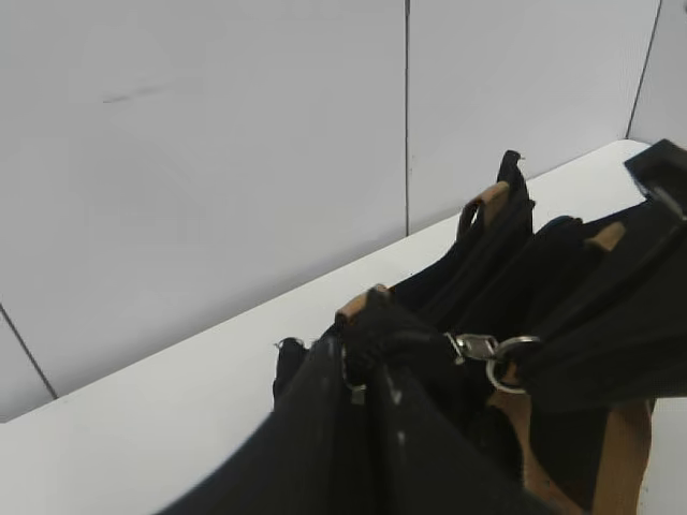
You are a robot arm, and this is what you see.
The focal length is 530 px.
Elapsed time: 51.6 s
How far away does the spot at pixel (651, 484) sit from the point where this was shot, in centimetres? Format: JSON
Answer:
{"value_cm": 35.3}
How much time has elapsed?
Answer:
The elapsed time is 51.6 s.
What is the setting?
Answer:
It is a plain white surface beside pale upright panels with dark seams.
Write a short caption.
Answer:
A gripper reaches towards a black and tan fabric item.
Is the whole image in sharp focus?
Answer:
No, the dark shape at the bottom centre is blurry.
Estimate depth: the spot at pixel (502, 94). (Unit: centimetres) Format: JSON
Answer:
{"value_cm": 62.2}
Could you check which is nearer to the camera, the pale wall at (215, 160) or the spot at pixel (19, 33)? Format: JSON
Answer:
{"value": "spot at pixel (19, 33)"}
